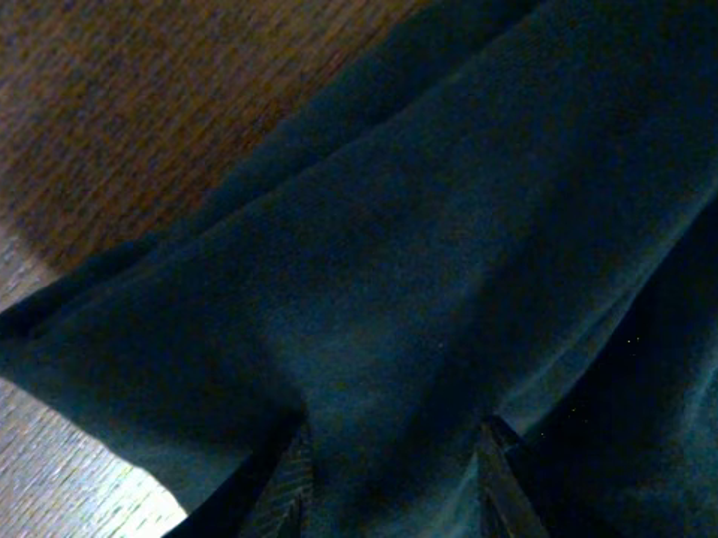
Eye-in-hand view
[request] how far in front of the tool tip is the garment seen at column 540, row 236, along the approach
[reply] 29 millimetres
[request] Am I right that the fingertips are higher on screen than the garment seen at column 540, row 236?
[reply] No
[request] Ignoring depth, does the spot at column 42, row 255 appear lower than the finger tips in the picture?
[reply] No
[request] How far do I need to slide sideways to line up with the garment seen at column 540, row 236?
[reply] Right 32 millimetres
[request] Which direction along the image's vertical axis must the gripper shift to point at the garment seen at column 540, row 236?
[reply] Up
